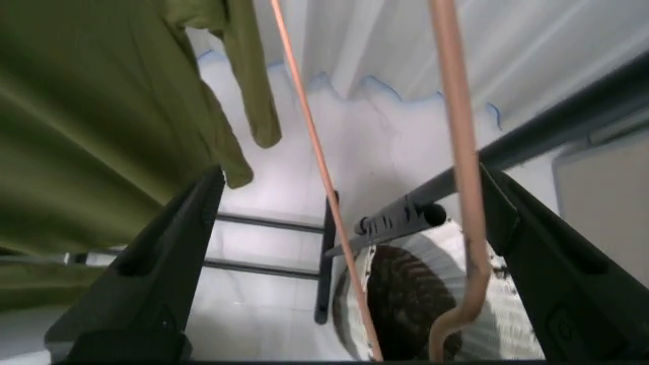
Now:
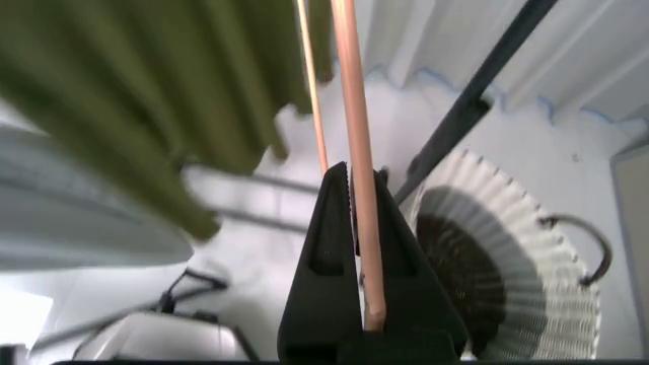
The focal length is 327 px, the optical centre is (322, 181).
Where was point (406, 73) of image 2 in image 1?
[350, 84]
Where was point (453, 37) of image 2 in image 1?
[400, 47]
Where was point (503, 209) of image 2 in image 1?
[456, 250]
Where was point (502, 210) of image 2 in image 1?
[455, 251]
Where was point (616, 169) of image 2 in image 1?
[557, 173]
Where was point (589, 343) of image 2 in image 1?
out of view
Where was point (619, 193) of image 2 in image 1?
[560, 196]
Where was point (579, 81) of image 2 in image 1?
[525, 90]
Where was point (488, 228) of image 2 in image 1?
[441, 263]
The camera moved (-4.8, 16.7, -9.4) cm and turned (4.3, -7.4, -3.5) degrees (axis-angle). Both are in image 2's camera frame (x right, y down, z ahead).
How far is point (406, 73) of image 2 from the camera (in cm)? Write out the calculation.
Same point in image 1: (350, 84)
Lens distortion: small
Without the rotation = (350, 84) rotated by (-4.3, 7.4, 3.5) degrees = (397, 112)
Shift in y = 112 - 73 = 39 px
Pixels from centre = 112 - 181 = -69 px
Depth = (focal length · move down - pixels from centre · move ahead) / shift = (327 · 16.7 - (-69) · (-9.4)) / 39 = (5460.9 - 648.6) / 39 = 4812.3 / 39 = 123.4 cm
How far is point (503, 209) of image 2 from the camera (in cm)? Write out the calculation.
Same point in image 1: (456, 250)
Lens distortion: small
Without the rotation = (456, 250) rotated by (-4.3, 7.4, 3.5) degrees = (506, 292)
Shift in y = 292 - 209 = 83 px
Pixels from centre = 292 - 181 = 111 px
Depth = (focal length · move down - pixels from centre · move ahead) / shift = (327 · 16.7 - 111 · (-9.4)) / 83 = (5460.9 - (-1043.4)) / 83 = 6504.3 / 83 = 78.4 cm
